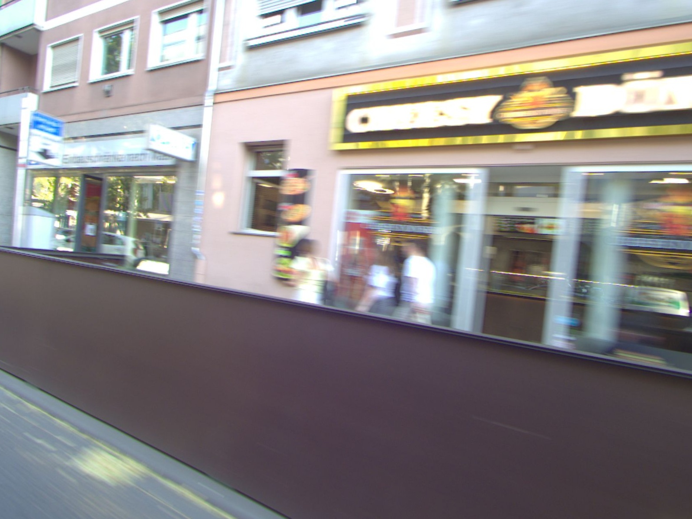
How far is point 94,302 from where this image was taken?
3462mm

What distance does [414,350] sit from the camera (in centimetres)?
602

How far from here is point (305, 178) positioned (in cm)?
756

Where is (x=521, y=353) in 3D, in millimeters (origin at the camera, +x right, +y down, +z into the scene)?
(3002, 1551, 7453)

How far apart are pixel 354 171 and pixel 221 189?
306 centimetres

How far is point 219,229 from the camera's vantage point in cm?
869

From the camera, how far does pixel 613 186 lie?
565 centimetres

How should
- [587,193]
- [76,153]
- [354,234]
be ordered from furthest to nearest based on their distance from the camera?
[76,153]
[587,193]
[354,234]

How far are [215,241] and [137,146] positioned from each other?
128 inches

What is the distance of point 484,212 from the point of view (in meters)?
6.81

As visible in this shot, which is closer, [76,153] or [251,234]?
[251,234]

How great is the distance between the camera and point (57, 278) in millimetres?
3785

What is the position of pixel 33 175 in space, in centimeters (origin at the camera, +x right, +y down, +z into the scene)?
(-947, -244, 1251)

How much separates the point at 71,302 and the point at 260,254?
4.60m

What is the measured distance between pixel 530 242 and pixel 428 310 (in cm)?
575

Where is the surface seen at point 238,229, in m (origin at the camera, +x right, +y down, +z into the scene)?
(-2.20, -0.59, 8.69)

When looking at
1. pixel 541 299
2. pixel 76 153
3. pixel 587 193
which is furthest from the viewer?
pixel 76 153

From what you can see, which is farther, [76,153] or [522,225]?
[76,153]

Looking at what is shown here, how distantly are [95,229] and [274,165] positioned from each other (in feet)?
18.5

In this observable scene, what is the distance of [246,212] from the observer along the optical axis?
29.1 feet

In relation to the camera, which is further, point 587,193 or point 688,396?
point 587,193

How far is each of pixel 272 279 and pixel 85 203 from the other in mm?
9103

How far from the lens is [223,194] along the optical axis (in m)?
8.66
